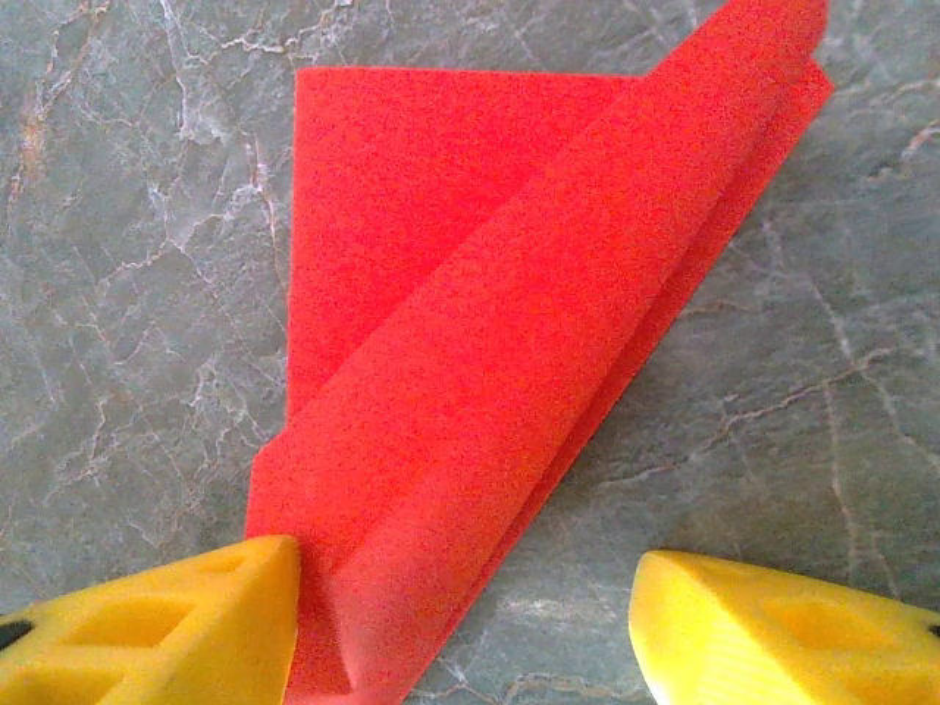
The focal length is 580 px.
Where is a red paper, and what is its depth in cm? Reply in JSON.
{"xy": [507, 234], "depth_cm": 8.2}
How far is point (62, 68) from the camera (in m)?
0.14
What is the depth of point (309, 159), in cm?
10.0
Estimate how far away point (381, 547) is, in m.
0.09
